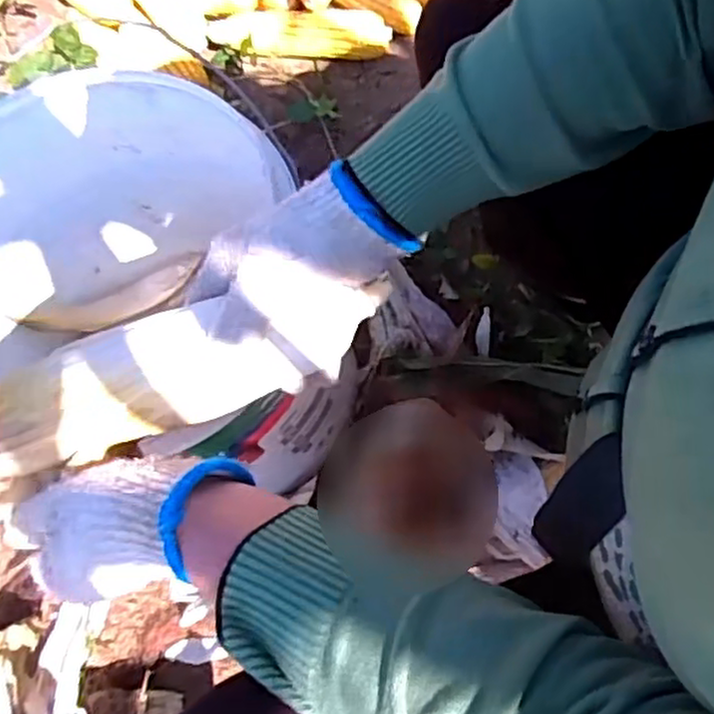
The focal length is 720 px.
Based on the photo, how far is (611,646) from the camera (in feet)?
0.961

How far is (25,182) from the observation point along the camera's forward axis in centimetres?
67.2

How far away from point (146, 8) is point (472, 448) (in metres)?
0.676

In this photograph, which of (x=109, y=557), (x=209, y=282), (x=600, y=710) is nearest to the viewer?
(x=600, y=710)

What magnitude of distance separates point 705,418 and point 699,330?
0.126ft

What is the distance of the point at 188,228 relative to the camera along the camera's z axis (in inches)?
31.39

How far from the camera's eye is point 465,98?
355 mm

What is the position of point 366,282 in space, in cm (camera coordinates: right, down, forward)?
(0.9, -4.3, 41.4)

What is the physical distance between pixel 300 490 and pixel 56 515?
40.1 centimetres

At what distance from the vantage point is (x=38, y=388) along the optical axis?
401 mm

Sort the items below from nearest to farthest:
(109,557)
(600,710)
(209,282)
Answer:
(600,710) → (109,557) → (209,282)

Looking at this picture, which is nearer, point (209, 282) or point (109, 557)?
point (109, 557)

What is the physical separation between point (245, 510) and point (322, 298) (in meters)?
0.119

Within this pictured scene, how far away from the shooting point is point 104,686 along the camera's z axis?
2.380 feet

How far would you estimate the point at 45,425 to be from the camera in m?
0.400

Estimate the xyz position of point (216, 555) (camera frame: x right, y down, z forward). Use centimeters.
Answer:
(-6.1, 9.2, 35.7)

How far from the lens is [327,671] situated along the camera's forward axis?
311mm

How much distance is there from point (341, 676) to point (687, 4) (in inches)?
13.09

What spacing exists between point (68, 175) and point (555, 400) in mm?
529

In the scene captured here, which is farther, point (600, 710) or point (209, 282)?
point (209, 282)

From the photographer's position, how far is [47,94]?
0.616 meters

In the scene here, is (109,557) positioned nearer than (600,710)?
No

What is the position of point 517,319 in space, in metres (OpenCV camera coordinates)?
(0.189, -0.044, 0.804)
